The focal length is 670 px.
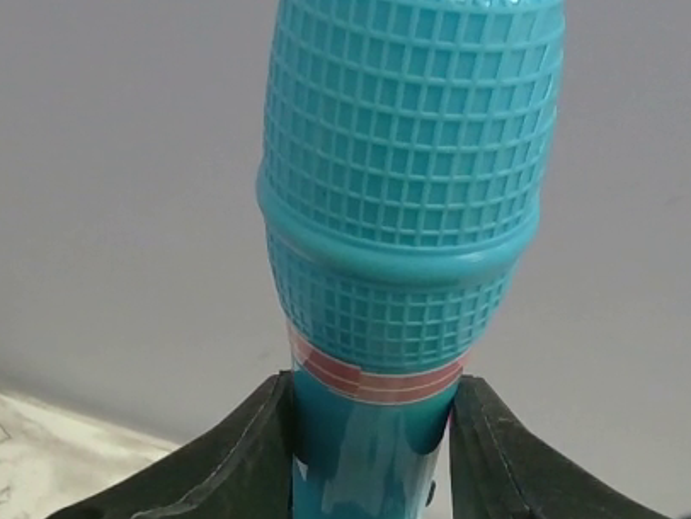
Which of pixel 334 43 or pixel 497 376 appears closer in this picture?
pixel 334 43

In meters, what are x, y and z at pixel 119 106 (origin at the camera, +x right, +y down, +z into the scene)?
(-0.105, -0.071, 0.329)

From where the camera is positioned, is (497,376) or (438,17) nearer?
(438,17)

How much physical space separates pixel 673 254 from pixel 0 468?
0.431 m

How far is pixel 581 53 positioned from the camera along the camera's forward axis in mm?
281

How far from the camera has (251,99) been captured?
31.7 cm

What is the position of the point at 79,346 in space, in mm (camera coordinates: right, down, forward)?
(-174, 58, 450)

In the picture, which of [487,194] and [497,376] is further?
[497,376]

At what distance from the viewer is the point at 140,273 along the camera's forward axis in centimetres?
40.1

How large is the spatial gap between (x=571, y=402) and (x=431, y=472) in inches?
12.95

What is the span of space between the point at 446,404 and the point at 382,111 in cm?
6.3

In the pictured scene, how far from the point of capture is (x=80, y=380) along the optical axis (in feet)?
1.560

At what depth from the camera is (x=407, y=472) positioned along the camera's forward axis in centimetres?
13.1

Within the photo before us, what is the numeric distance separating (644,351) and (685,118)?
161 millimetres

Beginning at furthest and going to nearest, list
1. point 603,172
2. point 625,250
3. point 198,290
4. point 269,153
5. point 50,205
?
point 198,290 > point 50,205 > point 625,250 > point 603,172 > point 269,153

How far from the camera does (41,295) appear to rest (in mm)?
421

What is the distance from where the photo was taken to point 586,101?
0.964 feet

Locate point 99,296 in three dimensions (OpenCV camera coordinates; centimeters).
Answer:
(-14.8, 2.3, 41.8)

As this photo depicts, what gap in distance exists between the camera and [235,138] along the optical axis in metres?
0.332

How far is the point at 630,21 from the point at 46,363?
16.14 inches

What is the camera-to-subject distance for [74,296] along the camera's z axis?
420 mm

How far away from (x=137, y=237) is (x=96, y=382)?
147 millimetres

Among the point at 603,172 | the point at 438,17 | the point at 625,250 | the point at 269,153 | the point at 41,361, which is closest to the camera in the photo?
the point at 438,17
